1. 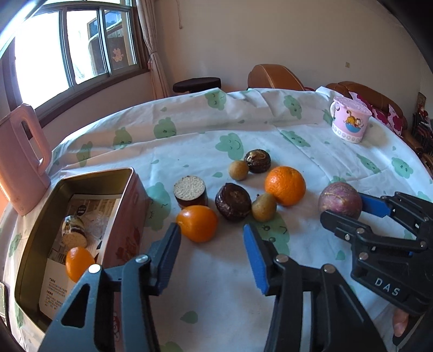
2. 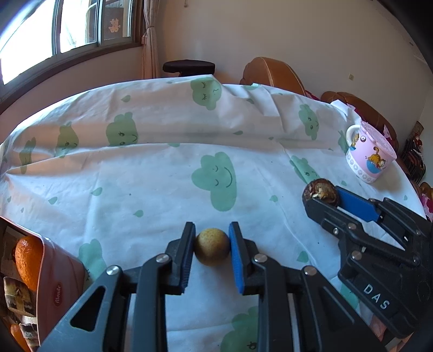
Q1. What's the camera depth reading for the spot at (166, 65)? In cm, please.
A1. 140.6

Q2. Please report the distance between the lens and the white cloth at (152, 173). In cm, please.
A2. 15.8

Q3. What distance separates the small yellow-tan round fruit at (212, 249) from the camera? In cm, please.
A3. 10.0

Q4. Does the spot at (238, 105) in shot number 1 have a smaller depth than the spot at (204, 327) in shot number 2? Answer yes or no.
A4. No.

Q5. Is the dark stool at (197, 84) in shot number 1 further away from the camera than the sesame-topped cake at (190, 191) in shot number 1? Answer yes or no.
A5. Yes.

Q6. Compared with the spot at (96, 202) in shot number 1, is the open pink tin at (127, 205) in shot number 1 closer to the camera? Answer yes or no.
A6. Yes.

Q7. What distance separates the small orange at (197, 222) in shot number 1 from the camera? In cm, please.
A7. 13.8

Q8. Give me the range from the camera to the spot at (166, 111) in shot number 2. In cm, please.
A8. 18.6

